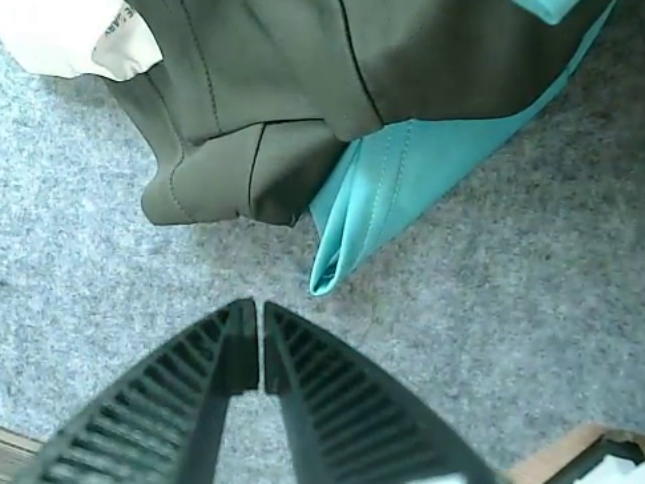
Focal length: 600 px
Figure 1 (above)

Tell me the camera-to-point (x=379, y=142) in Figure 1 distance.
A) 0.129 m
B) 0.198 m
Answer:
B
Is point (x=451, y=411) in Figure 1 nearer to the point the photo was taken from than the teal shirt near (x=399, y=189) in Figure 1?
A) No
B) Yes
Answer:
A
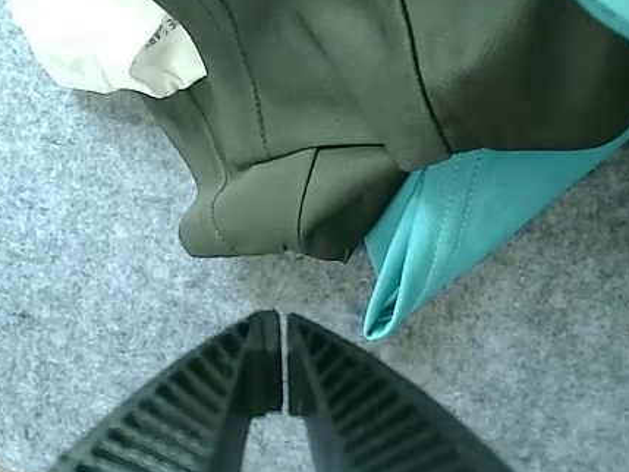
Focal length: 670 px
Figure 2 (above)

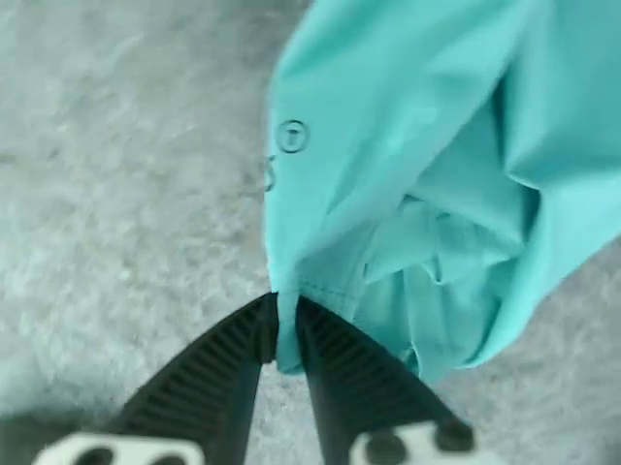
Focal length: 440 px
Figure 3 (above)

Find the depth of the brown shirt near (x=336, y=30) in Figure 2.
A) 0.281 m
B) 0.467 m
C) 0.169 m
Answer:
C
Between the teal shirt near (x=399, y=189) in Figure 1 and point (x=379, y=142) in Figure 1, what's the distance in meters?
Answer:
0.018 m
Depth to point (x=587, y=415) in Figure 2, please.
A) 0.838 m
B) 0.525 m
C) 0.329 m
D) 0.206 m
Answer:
D
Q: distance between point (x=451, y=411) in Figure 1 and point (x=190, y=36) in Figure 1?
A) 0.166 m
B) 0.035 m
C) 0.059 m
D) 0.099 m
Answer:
A
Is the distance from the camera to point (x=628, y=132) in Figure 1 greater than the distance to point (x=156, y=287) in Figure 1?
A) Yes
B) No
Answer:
B
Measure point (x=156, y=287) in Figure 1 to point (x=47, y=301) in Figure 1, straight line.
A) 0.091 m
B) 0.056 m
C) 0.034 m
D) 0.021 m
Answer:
B
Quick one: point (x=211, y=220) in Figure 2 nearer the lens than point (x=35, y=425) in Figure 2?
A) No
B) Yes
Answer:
B
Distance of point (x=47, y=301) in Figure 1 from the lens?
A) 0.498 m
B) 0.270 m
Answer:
B
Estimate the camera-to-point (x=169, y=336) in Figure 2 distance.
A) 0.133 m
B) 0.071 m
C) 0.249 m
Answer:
C
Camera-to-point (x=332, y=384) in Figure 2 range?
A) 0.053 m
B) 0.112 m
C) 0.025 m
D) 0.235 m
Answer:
B
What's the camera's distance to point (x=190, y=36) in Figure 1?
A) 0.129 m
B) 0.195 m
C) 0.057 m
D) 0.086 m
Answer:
B
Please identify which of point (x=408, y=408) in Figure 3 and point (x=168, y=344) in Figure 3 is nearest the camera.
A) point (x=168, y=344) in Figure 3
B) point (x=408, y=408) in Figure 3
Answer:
B
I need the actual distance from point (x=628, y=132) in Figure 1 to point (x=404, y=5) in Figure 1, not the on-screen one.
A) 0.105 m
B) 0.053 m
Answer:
A
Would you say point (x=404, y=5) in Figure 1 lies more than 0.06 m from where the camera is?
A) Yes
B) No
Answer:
A
